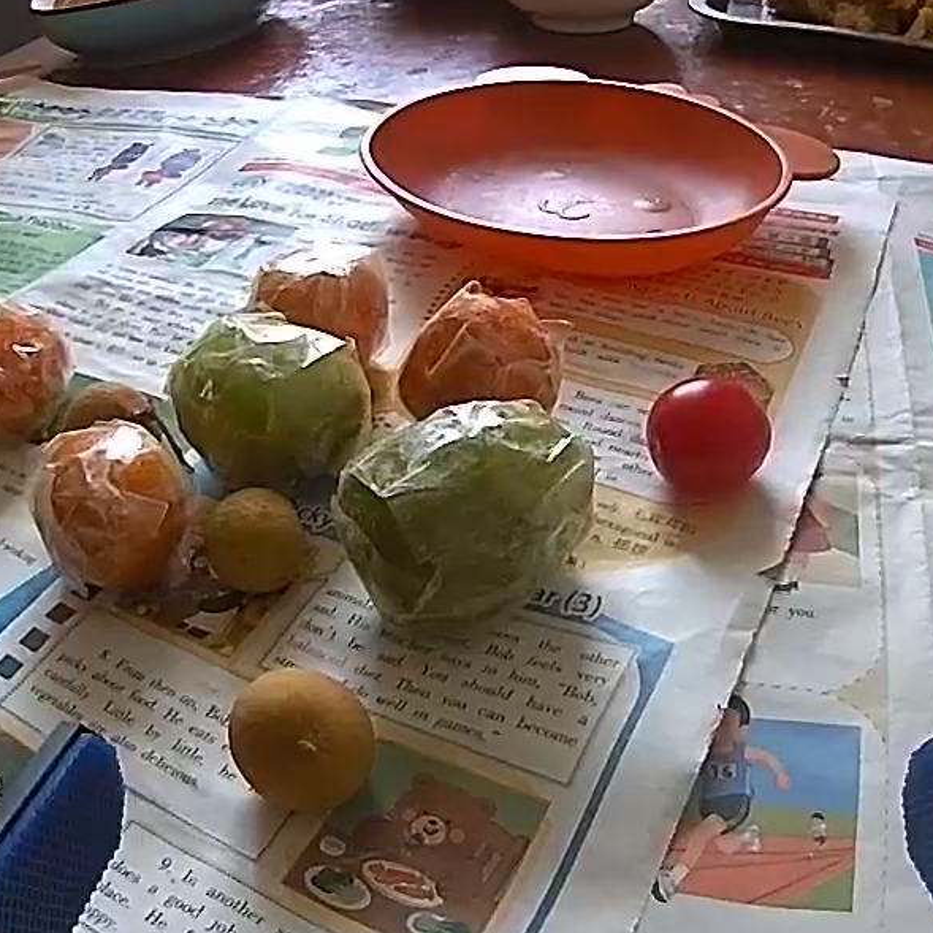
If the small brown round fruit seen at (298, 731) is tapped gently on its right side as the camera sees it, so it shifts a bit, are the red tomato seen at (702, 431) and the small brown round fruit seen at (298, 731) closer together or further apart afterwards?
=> Further apart.
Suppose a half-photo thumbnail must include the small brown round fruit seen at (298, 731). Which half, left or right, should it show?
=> Left.
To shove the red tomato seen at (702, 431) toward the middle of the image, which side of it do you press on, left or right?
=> Right.
